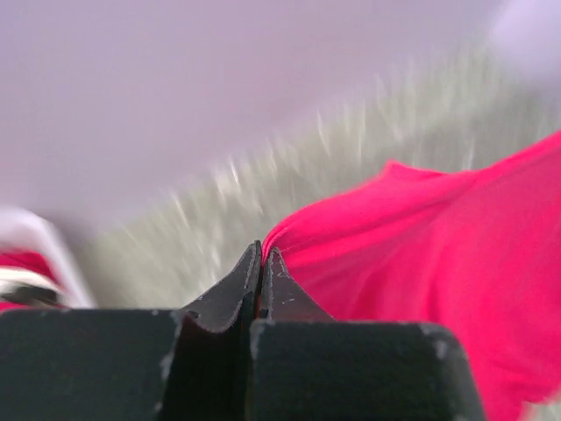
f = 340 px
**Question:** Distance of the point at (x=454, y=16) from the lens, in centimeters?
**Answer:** It's 64.5 centimeters away.

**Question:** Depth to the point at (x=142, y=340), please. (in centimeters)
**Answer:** 3.2 centimeters from the camera.

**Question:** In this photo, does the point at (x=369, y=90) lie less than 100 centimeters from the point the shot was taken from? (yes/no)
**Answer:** Yes

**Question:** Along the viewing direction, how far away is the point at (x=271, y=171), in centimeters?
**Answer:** Somewhere near 54.7 centimeters.

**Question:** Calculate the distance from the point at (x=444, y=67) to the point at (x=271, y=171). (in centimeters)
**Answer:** The distance is about 44.8 centimeters.

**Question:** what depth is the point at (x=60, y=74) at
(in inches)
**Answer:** Looks like 10.8 inches.

